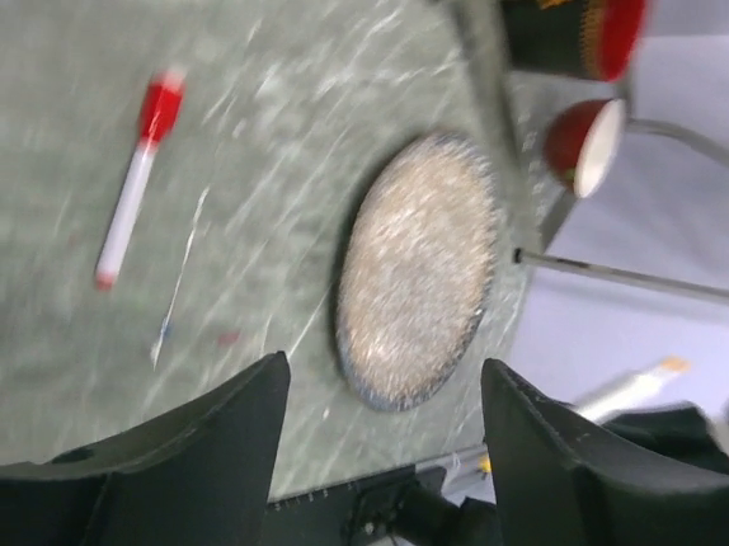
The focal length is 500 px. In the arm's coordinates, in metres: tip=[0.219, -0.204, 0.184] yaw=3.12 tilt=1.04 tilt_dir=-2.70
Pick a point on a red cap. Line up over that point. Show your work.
Red cap: at (165, 94)
Where the gripper would land: (85, 245)
Gap right in the image ≈ 0.050 m
Gap up in the image ≈ 0.065 m
Image right, in the arm's axes = (cos(yaw), sin(yaw)) = (cos(3.12), sin(3.12)) = (-1.000, 0.022)
Image up, in the arm's axes = (-sin(yaw), cos(yaw)) = (-0.022, -1.000)
Move = gap right · image right + gap up · image up = 0.050 · (-1.000, 0.022) + 0.065 · (-0.022, -1.000) = (-0.051, -0.064) m
New position = tip + move = (0.219, -0.204) + (-0.051, -0.064) = (0.168, -0.268) m
Distance to move = √((-0.051)² + (-0.064)²) = 0.082 m
Lined up already (within 0.02 m)? 0.082 ≥ 0.02, so no
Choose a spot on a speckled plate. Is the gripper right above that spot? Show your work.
Speckled plate: at (419, 259)
Where the gripper would land: (85, 245)
Gap right in the image ≈ 0.276 m
Gap up in the image ≈ -0.097 m
Image right, in the arm's axes = (cos(yaw), sin(yaw)) = (cos(3.12), sin(3.12)) = (-1.000, 0.022)
Image up, in the arm's axes = (-sin(yaw), cos(yaw)) = (-0.022, -1.000)
Move = gap right · image right + gap up · image up = 0.276 · (-1.000, 0.022) + (-0.097) · (-0.022, -1.000) = (-0.274, 0.103) m
New position = tip + move = (0.219, -0.204) + (-0.274, 0.103) = (-0.055, -0.101) m
Distance to move = √((-0.274)² + 0.103²) = 0.293 m
Lined up (within 0.02 m)? 0.293 ≥ 0.02, so no
